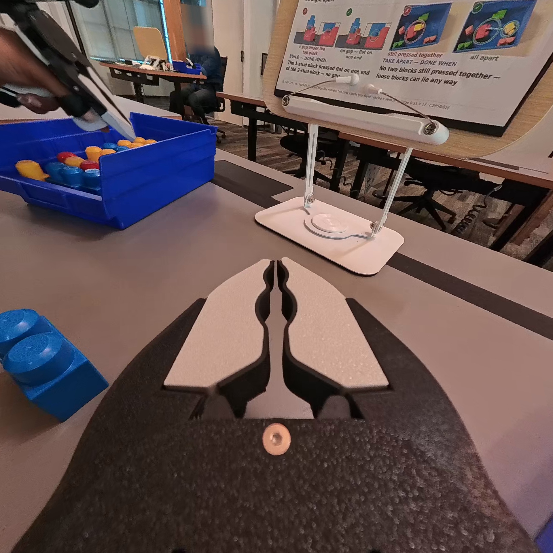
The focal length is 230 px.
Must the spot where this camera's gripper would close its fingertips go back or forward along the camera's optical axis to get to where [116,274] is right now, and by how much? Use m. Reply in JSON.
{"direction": "forward", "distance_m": 0.127}

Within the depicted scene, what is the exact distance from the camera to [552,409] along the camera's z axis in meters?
0.198

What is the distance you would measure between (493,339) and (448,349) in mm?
63

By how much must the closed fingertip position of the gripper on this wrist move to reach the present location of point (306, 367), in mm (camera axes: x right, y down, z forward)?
(9, 35, -76)

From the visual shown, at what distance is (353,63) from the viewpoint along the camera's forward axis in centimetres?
27.5

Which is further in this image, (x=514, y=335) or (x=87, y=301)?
(x=514, y=335)

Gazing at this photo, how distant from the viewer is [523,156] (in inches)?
54.51

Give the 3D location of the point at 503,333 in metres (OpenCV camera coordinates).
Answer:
(0.253, 0.063, 0.259)

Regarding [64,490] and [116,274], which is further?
[116,274]

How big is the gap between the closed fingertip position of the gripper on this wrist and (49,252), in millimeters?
317

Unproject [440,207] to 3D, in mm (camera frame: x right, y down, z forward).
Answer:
(1443, -603, 2037)

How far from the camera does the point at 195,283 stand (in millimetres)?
271

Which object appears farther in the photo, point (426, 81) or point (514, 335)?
point (514, 335)

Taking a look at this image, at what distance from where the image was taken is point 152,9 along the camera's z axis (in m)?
4.710

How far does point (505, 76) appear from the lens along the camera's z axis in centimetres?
20.3

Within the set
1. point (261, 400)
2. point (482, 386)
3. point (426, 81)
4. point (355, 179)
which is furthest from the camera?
point (355, 179)

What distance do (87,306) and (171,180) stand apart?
256 millimetres

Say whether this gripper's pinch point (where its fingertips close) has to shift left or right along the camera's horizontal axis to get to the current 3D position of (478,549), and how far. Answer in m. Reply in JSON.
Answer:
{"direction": "right", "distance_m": 0.032}

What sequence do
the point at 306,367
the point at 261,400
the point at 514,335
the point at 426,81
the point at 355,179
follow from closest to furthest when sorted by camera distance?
the point at 306,367
the point at 261,400
the point at 426,81
the point at 514,335
the point at 355,179

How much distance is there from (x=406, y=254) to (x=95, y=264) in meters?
0.433

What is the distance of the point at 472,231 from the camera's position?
6.919 ft

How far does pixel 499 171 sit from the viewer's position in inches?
43.31

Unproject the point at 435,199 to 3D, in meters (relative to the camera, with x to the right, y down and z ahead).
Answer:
(1.846, -0.892, 2.687)

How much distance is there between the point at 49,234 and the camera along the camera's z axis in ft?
1.042

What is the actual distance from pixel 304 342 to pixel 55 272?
1.051 feet

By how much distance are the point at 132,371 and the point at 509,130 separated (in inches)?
12.99

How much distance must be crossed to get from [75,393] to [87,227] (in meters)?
0.273
